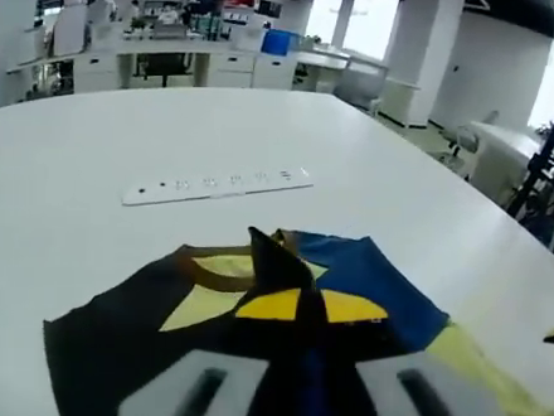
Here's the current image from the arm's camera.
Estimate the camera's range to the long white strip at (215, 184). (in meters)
0.39 m

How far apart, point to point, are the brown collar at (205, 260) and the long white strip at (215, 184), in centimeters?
15 cm

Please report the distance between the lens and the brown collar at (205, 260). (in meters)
0.27 m

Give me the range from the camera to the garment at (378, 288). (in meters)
0.27 m

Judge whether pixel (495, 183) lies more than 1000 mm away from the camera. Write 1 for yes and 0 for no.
1

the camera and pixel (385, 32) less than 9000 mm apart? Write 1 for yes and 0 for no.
1

